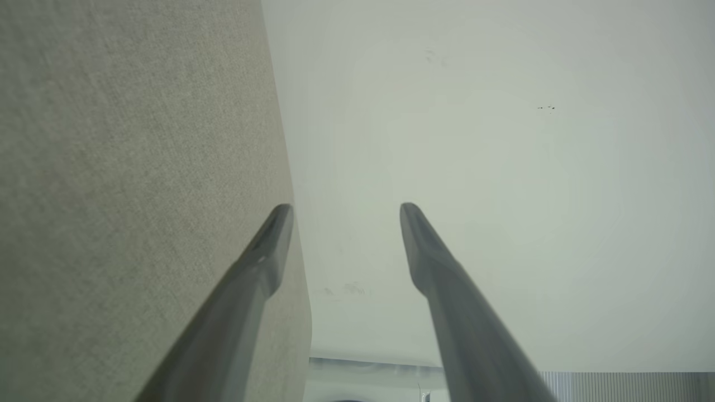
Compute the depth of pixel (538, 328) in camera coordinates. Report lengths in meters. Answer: That's 1.007 meters.
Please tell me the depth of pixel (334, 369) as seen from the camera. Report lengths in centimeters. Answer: 124.8 centimeters.
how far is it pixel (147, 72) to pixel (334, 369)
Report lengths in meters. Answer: Roughly 1.413 meters in a straight line.
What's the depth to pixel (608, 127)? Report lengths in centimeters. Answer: 56.9 centimeters or so.
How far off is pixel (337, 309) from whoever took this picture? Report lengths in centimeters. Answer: Somewhere near 102.6 centimeters.
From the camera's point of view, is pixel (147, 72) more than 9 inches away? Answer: No.
